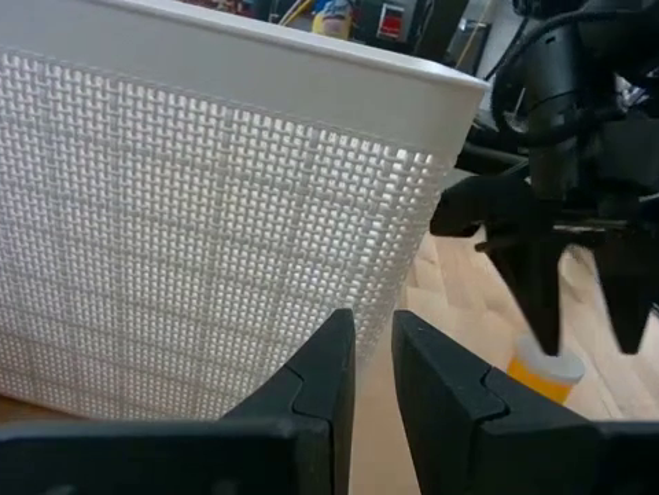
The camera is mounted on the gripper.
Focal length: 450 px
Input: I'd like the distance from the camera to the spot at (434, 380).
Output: The depth is 7.3 cm.
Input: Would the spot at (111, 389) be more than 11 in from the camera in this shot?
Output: No.
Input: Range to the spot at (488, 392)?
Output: Looks like 6.5 cm.
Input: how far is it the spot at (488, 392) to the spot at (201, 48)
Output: It's about 11.4 cm.
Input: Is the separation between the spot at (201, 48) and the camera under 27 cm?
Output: Yes.
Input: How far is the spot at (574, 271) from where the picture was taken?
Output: Roughly 73.2 cm.
